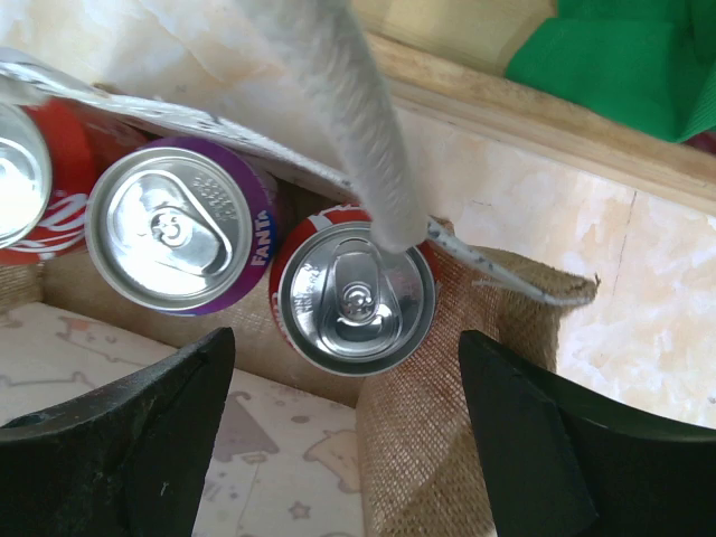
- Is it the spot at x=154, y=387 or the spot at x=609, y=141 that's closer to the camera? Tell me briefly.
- The spot at x=154, y=387, I think.
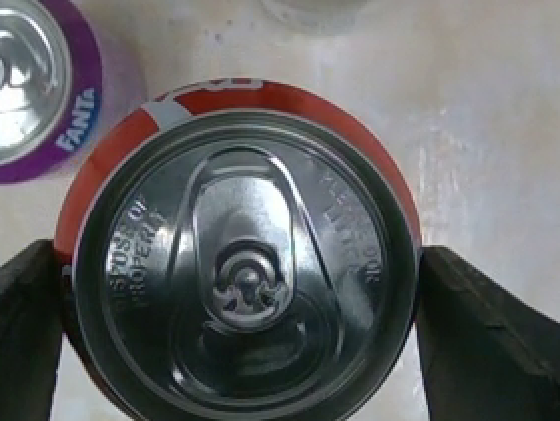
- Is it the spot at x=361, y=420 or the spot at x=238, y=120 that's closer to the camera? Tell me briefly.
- The spot at x=238, y=120, I think.
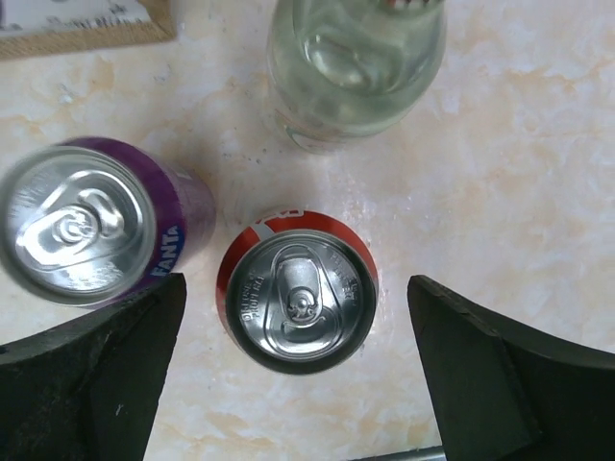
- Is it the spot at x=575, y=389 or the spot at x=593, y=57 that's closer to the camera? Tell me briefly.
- The spot at x=575, y=389, I think.
